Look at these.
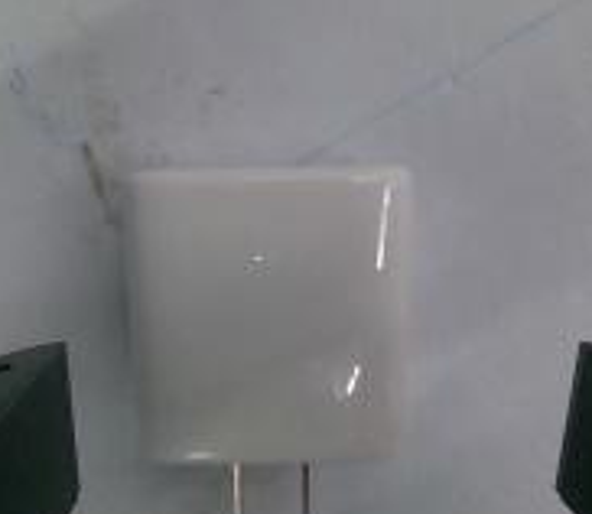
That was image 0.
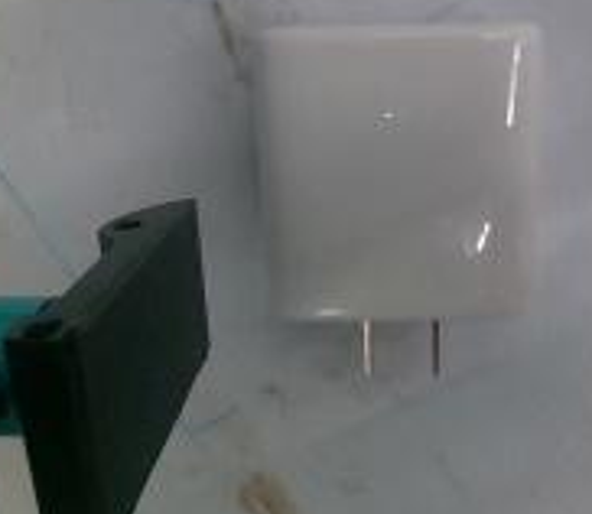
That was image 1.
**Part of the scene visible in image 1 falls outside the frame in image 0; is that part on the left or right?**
left

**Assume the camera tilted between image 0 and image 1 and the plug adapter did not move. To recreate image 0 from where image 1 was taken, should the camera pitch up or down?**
up

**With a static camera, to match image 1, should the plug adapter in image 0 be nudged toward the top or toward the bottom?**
toward the top

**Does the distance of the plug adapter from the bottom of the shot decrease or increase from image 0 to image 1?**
increase

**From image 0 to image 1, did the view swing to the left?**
yes

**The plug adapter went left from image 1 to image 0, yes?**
yes

